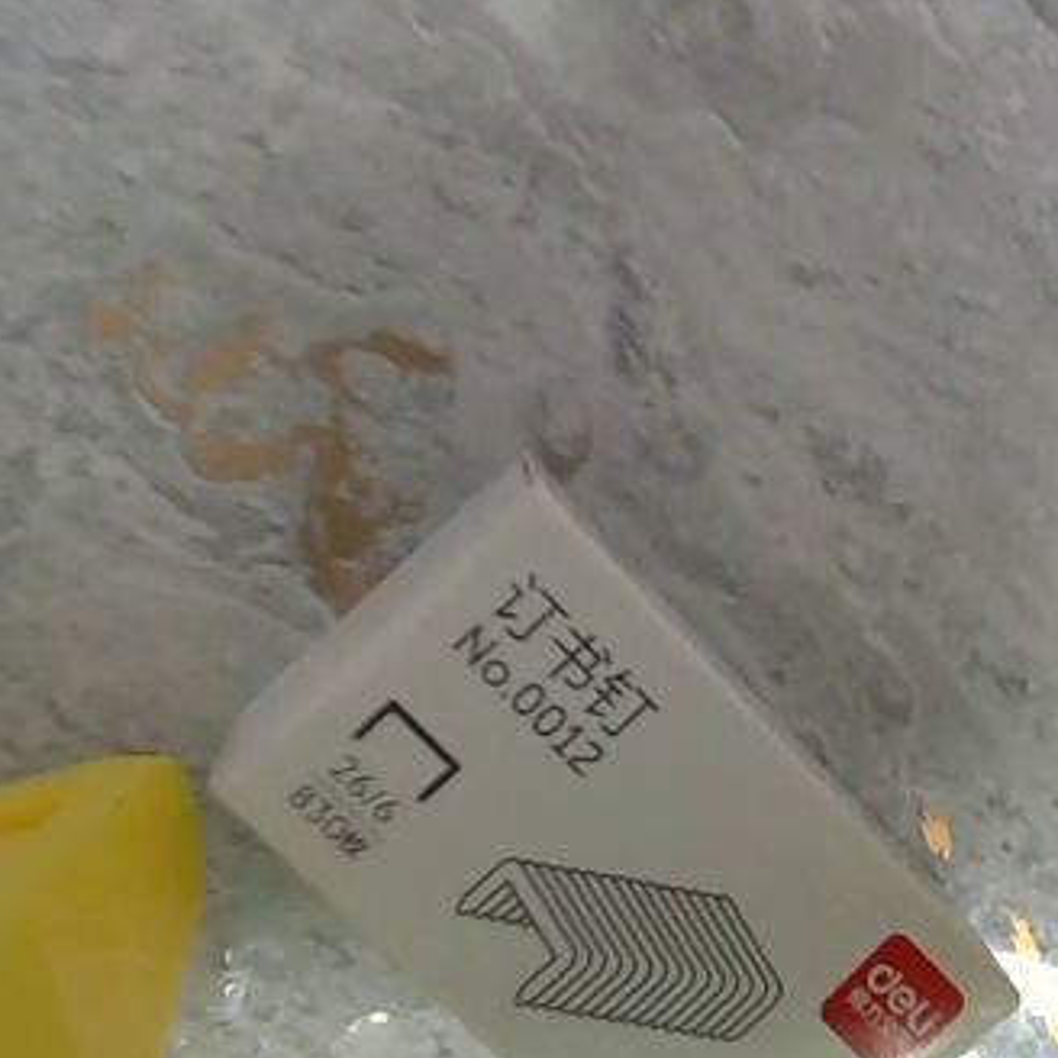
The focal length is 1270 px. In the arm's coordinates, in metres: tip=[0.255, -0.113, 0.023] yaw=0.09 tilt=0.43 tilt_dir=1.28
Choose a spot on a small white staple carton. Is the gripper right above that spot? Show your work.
Small white staple carton: at (620, 866)
Going straight down, the gripper lands at: (652, 829)
Gap right in the image ≈ -0.003 m
Gap up in the image ≈ 0.000 m
Image right, in the arm's axes = (cos(yaw), sin(yaw)) = (cos(0.09), sin(0.09)) = (0.996, 0.090)
Image up, in the arm's axes = (-sin(yaw), cos(yaw)) = (-0.090, 0.996)
Move = gap right · image right + gap up · image up = -0.003 · (0.996, 0.090) + 0.000 · (-0.090, 0.996) = (-0.003, 0.000) m
Target = tip + move = (0.255, -0.113) + (-0.003, 0.000) = (0.252, -0.113) m
Length of the move = √((-0.003)² + 0.000²) = 0.003 m
Lined up (within 0.02 m)? 0.003 < 0.02, so yes
